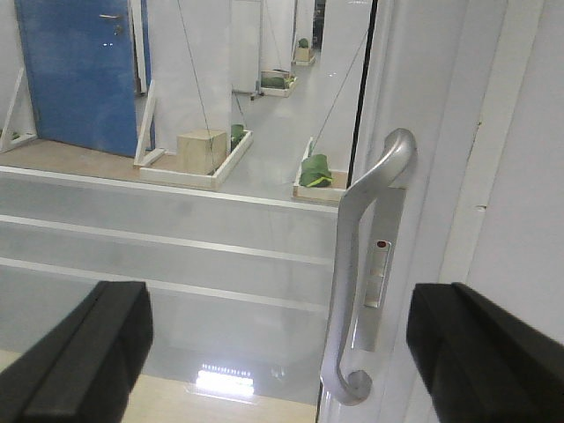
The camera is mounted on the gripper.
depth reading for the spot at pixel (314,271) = 19.6 in
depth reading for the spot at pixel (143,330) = 4.4 in
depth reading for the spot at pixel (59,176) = 19.7 in
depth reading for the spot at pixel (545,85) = 14.8 in
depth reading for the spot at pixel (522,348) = 3.4 in
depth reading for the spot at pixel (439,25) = 14.6 in
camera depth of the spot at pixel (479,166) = 16.4 in
